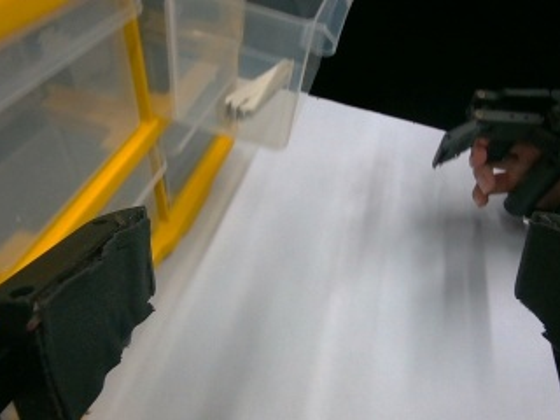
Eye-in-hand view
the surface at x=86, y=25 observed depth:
15.0 centimetres
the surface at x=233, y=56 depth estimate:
19.9 centimetres
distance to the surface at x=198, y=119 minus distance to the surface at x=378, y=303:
-7.6 centimetres
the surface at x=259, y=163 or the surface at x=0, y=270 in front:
the surface at x=0, y=270
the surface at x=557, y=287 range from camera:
7.5 centimetres
